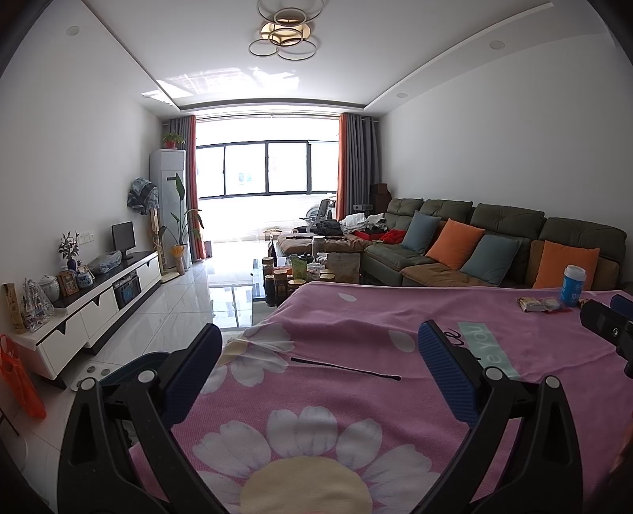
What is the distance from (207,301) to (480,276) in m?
2.28

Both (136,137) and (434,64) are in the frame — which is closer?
(434,64)

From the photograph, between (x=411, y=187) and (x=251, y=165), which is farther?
(x=251, y=165)

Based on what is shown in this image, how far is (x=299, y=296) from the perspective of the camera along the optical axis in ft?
1.39

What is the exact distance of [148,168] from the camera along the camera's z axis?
266.3cm

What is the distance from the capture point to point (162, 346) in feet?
4.26

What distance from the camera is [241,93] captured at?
266.4 cm

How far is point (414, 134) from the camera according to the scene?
109.62 inches

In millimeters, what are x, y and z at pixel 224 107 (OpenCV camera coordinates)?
(-1440, -2184, 2932)

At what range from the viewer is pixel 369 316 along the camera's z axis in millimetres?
356

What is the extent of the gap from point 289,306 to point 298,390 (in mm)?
182

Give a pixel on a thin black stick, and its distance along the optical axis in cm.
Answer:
(346, 369), 24.0 cm

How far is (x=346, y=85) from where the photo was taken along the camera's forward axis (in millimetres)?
2628

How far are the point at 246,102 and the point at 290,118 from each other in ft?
3.14

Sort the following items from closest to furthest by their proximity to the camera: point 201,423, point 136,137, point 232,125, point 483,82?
point 201,423, point 483,82, point 136,137, point 232,125

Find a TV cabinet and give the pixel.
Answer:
(99, 300)

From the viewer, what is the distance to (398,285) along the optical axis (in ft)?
5.96

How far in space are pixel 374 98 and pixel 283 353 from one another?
12.338 ft

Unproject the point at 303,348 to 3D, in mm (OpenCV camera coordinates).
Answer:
(-21, 113, 276)
